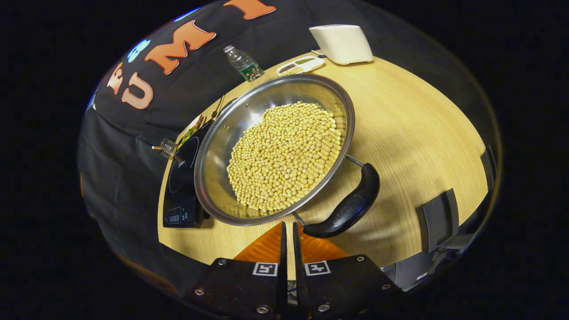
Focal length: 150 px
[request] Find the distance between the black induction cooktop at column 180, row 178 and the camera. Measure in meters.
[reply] 0.310
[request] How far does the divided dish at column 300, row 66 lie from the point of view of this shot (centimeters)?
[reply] 35.3
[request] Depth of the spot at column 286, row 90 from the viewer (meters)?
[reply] 0.226
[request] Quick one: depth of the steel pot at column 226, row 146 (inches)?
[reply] 10.6
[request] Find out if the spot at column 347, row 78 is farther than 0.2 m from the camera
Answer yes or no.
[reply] Yes.
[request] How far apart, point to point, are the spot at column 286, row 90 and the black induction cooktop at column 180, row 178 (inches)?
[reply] 14.1
